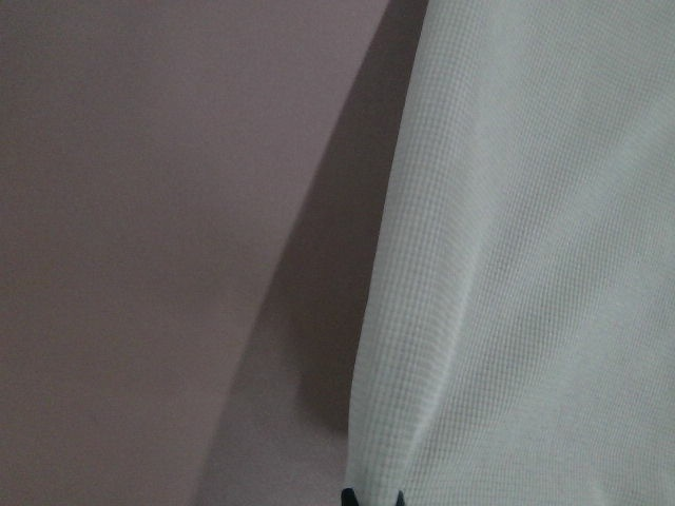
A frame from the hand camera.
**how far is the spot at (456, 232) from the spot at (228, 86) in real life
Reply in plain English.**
roughly 10.6 centimeters

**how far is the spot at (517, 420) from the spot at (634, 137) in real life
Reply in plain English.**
roughly 14.1 centimeters

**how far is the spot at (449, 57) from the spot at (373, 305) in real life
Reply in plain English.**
roughly 10.0 centimeters

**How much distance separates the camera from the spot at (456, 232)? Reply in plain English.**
Estimated at 18.3 centimeters.

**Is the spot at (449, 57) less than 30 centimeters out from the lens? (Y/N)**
Y

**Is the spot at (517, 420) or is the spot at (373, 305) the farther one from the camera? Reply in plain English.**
My answer is the spot at (517, 420).

